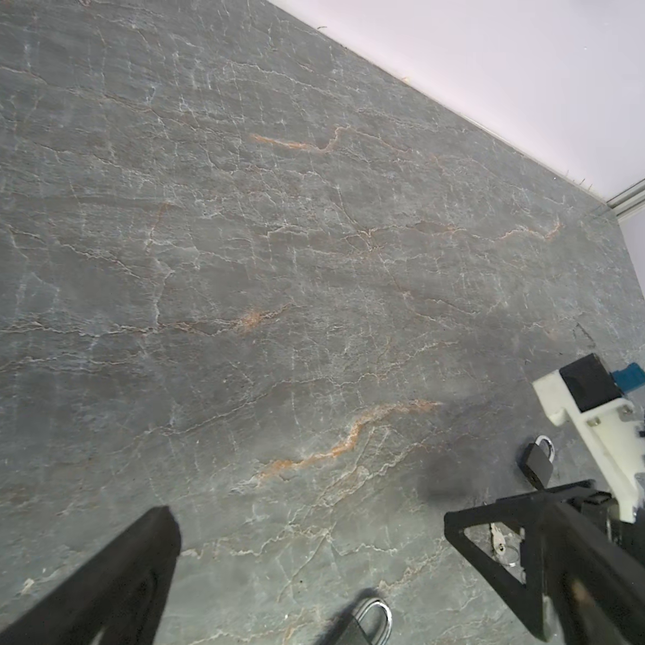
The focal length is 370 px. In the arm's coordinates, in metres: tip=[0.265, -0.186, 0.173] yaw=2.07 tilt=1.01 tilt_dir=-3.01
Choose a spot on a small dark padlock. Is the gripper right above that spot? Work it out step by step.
Small dark padlock: pixel (353, 632)
Where the gripper would land: (211, 520)
Error right in the image ≈ 0.091 m
Error up in the image ≈ -0.060 m
Image right, in the arm's axes = (cos(yaw), sin(yaw)) = (cos(2.07), sin(2.07)) = (-0.479, 0.878)
Image up, in the arm's axes = (-sin(yaw), cos(yaw)) = (-0.878, -0.479)
Move = error right × image right + error up × image up = 0.091 × (-0.479, 0.878) + (-0.060) × (-0.878, -0.479) = (0.009, 0.109) m
Goal = tip + move = (0.265, -0.186) + (0.009, 0.109) = (0.274, -0.077) m
Length of the move = √(0.009² + 0.109²) = 0.109 m
Lined up (within 0.02 m)? 0.109 ≥ 0.02, so no
